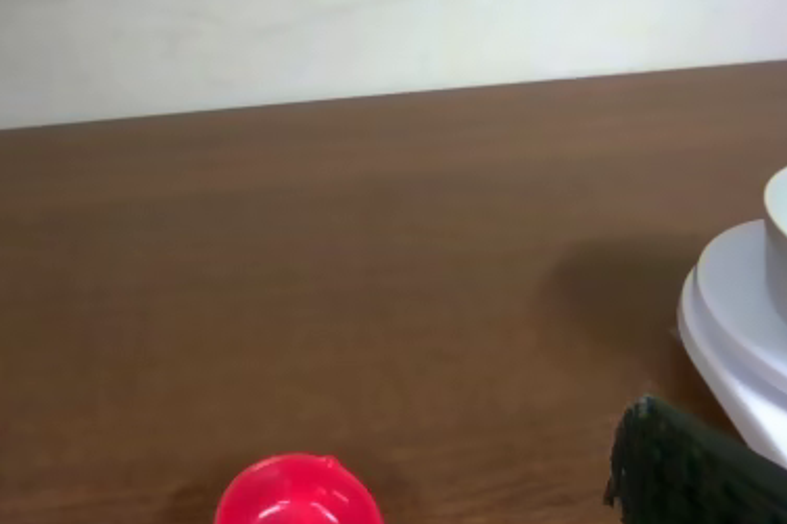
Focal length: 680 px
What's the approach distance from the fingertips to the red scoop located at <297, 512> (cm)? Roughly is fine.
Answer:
10 centimetres
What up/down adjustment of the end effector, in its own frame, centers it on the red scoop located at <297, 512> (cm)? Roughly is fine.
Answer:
down: 14 centimetres
